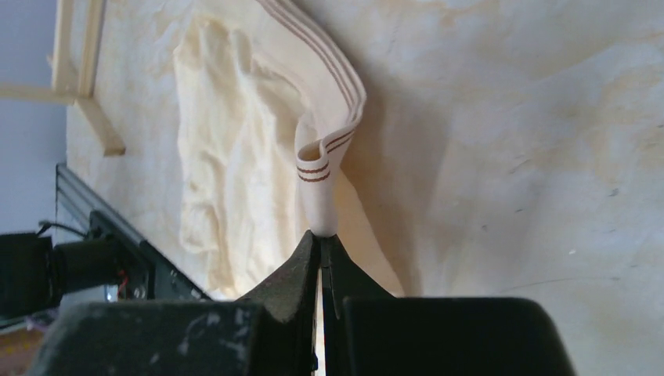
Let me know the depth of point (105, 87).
~448 mm

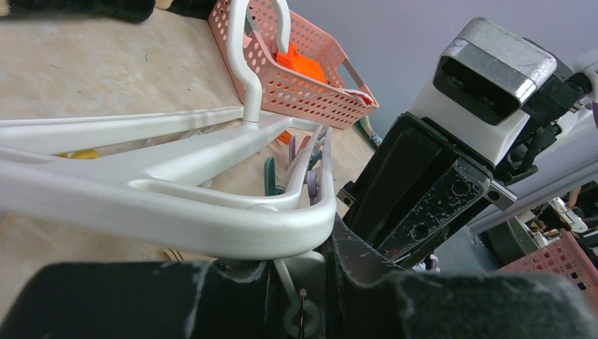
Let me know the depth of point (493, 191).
~169 mm

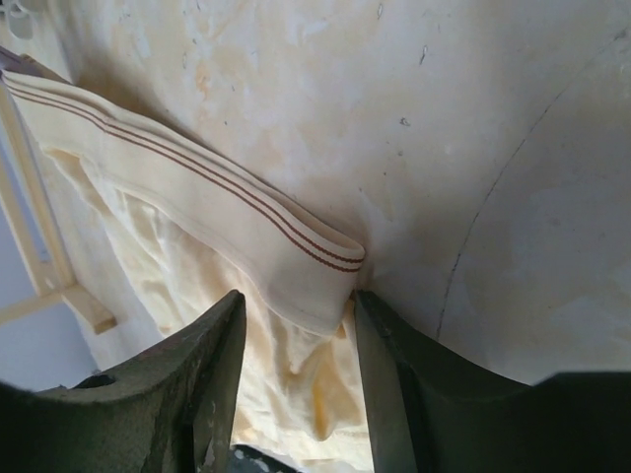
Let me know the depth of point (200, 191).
~193 mm

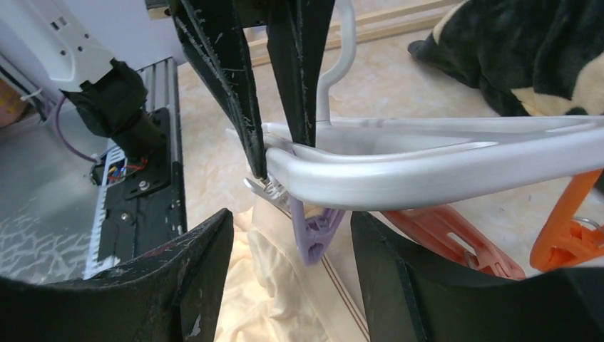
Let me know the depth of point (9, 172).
~565 mm

